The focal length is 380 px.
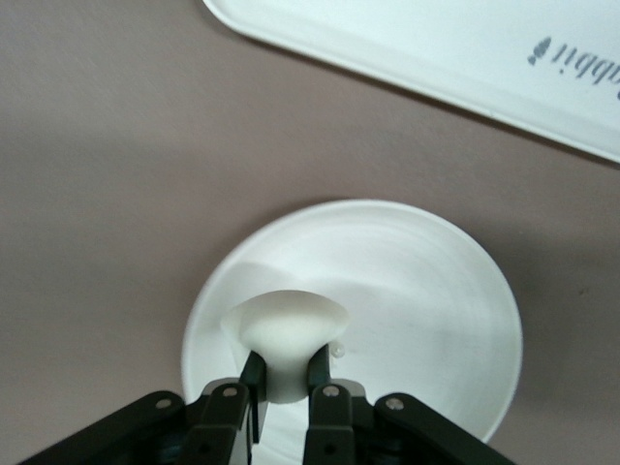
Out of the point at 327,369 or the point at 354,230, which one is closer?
the point at 327,369

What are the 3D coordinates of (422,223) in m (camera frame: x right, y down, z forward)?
(0.058, -0.007, 0.200)

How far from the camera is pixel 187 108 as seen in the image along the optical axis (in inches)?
7.80

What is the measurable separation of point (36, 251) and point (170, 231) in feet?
0.245

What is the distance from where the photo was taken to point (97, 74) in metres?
0.191

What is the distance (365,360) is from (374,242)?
7.4 cm

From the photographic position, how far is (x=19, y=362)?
0.219 m

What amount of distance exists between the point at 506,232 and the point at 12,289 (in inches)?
11.39

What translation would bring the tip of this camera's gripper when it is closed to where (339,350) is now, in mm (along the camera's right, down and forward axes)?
(26, 4, 54)

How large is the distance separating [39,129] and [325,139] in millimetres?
151

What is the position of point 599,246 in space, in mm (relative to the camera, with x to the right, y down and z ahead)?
(179, 6, 233)

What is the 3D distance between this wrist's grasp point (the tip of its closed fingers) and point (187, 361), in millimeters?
68

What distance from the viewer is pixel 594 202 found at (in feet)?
0.742

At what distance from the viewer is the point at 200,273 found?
8.55 inches

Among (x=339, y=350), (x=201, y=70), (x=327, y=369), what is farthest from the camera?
(x=339, y=350)

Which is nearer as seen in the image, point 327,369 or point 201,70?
point 327,369

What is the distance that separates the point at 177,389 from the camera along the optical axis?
230 millimetres

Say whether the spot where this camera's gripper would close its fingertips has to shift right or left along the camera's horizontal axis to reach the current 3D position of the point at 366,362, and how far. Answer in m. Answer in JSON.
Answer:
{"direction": "right", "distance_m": 0.043}

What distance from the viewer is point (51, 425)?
0.753 feet

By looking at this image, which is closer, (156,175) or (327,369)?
(327,369)

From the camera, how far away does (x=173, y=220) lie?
0.688 ft

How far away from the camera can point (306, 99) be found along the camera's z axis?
202 mm

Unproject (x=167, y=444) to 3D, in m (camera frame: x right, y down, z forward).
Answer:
(-0.042, 0.059, 0.106)

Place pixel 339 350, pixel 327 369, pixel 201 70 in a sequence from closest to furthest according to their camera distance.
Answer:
pixel 327 369 < pixel 201 70 < pixel 339 350

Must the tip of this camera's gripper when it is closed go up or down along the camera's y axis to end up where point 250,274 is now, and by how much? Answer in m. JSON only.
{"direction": "up", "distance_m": 0.042}

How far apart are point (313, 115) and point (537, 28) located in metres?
0.130

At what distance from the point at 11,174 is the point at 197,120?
0.103 metres
